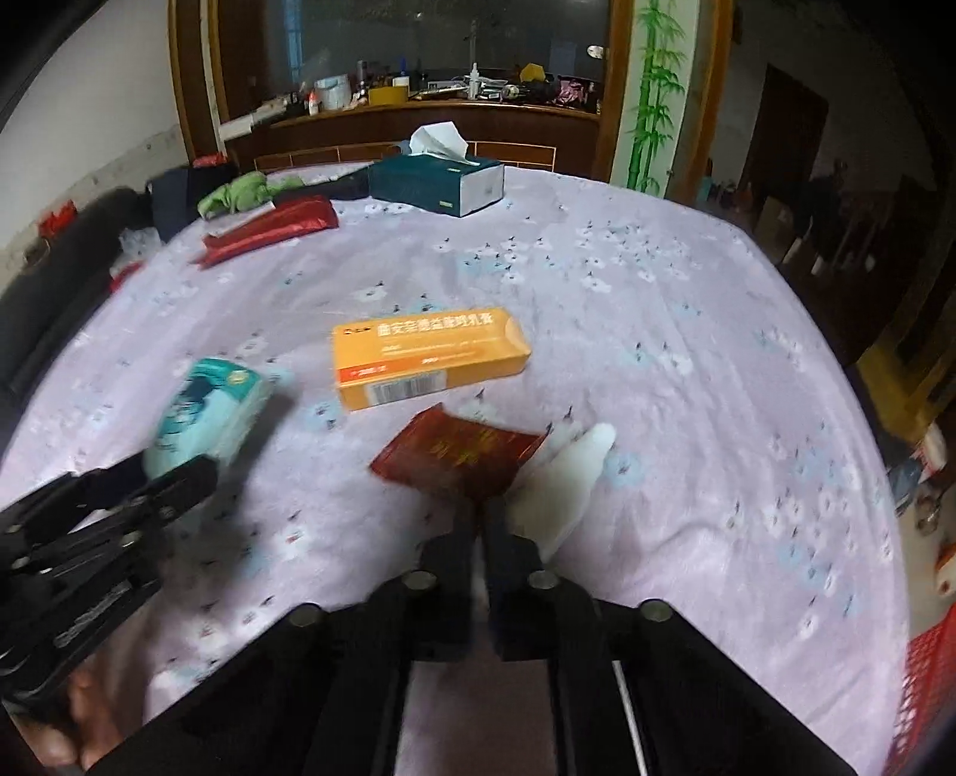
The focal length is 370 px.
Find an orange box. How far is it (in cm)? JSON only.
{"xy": [386, 359], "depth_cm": 18.6}
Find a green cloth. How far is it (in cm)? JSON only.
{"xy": [250, 190], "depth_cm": 38.9}
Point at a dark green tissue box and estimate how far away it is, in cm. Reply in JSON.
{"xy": [426, 181], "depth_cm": 33.7}
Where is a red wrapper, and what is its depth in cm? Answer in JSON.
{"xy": [313, 213], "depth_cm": 34.2}
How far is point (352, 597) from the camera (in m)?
0.135
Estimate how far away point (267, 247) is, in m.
0.326
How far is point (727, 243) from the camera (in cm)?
38.2
